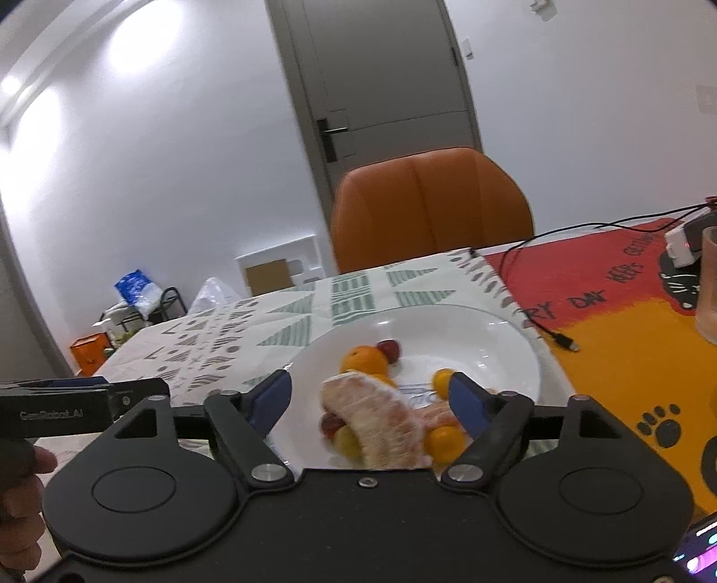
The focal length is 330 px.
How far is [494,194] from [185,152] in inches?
63.89

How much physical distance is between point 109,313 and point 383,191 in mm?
1945

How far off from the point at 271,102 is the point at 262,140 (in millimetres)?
205

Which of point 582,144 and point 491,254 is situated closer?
point 491,254

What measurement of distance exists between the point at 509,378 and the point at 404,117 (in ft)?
5.272

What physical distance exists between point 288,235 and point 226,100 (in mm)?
839

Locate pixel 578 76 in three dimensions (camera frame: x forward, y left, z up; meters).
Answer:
(0.649, -0.592, 0.619)

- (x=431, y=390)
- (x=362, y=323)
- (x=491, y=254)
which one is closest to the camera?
(x=431, y=390)

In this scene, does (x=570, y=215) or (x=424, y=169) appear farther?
(x=570, y=215)

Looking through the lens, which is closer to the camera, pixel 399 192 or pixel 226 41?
pixel 399 192

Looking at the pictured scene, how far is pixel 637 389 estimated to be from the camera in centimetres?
20.1

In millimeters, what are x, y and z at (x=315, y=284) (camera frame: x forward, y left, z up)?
(552, 87, 18)

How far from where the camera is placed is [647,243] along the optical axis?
0.403 meters

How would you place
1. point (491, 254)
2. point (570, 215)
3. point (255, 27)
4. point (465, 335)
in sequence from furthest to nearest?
point (255, 27) > point (570, 215) > point (491, 254) > point (465, 335)

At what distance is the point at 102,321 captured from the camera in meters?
1.674

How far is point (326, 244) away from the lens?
1.774 metres

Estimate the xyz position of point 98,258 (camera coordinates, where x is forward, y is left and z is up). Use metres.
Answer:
(1.723, 1.840, 0.252)

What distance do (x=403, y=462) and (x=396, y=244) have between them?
623 mm

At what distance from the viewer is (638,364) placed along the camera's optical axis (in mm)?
223

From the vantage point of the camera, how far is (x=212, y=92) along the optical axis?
140.1 centimetres

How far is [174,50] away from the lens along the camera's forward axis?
4.127 ft

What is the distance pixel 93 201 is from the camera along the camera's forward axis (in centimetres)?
156.7

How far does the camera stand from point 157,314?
1755 millimetres
